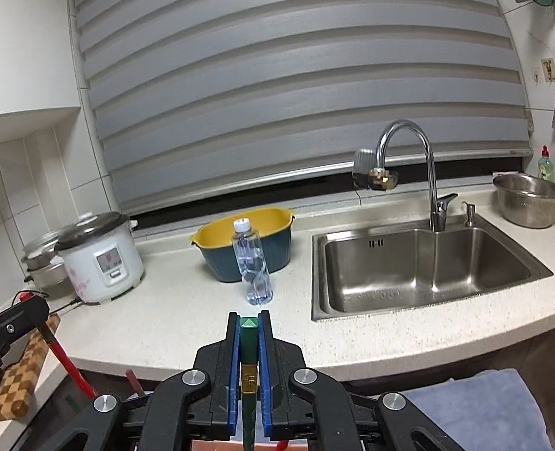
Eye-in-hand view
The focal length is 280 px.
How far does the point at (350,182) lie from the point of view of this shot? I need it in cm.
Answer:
I'd say 95.5 centimeters.
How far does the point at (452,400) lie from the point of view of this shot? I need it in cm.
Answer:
I'd say 29.9 centimeters.
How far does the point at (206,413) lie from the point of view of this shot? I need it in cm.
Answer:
I'd say 6.3 centimeters.
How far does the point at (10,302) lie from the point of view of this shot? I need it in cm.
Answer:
I'd say 72.4 centimeters.
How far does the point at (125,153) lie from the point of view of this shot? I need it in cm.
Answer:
I'd say 94.8 centimeters.
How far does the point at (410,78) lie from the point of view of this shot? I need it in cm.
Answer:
I'd say 77.3 centimeters.
